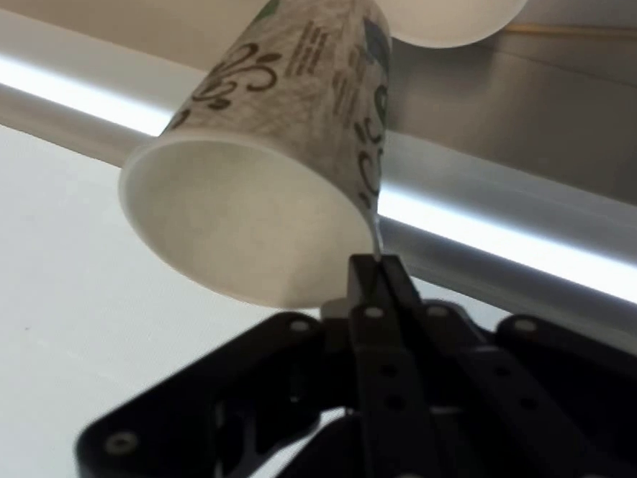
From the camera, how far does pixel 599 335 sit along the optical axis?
0.37 meters

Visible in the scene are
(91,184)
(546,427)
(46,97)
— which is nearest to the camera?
(546,427)

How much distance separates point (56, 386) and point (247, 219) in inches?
9.12

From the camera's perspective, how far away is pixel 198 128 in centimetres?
14.6

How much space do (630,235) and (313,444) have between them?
0.34m

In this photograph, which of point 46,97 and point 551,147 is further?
point 46,97

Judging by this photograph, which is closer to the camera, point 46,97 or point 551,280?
point 551,280

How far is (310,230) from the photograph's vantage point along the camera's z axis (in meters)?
0.20

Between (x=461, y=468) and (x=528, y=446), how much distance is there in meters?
0.01

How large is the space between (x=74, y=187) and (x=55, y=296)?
96mm

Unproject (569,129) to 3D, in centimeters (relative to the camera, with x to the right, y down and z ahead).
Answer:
(16.5, -7.2, 36.4)

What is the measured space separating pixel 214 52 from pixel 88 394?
25.7cm

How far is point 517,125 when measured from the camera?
36.5 centimetres

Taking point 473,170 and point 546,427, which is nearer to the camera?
point 546,427

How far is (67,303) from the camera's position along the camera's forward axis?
0.38m

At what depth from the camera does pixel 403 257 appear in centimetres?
40.4

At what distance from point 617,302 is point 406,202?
0.16m

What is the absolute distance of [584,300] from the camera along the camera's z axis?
38.4cm

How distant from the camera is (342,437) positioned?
0.09m

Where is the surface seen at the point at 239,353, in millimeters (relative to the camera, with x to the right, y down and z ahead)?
(-16, 24, 108)

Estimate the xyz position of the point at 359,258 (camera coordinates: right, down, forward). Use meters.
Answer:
(0.012, 0.006, 0.164)

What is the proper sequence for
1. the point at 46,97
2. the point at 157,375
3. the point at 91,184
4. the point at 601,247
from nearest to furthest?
the point at 157,375 < the point at 601,247 < the point at 91,184 < the point at 46,97

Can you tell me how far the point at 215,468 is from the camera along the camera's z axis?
0.09m
